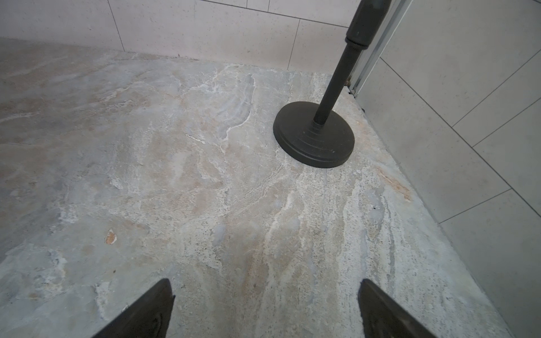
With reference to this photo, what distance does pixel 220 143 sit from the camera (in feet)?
0.773

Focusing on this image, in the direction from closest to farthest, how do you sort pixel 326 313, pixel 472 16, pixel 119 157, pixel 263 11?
1. pixel 326 313
2. pixel 119 157
3. pixel 472 16
4. pixel 263 11

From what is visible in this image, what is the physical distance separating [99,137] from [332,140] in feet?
0.898

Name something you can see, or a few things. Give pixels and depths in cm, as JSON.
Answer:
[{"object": "microphone stand", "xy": [314, 137], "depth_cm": 24.3}]

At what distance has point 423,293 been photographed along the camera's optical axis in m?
0.176

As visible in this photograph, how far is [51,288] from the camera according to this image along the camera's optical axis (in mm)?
132

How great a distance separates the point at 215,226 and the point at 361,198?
17.0cm

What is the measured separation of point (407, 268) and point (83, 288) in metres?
0.276

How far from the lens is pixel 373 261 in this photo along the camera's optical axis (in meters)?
0.185

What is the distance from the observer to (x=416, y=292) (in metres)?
0.175

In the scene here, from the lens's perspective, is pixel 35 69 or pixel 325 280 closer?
pixel 325 280

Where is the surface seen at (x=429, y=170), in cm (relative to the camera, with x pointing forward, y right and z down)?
(29.6, 26.2, -1.3)

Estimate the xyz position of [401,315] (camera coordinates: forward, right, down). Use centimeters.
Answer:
(6.9, 5.1, 4.6)

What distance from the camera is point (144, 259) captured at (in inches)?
5.96

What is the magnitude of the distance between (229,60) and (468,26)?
1.160 ft

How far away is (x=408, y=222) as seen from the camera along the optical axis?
21.8 centimetres

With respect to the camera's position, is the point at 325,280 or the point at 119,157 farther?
the point at 119,157

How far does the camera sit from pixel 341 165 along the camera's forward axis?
0.251 m
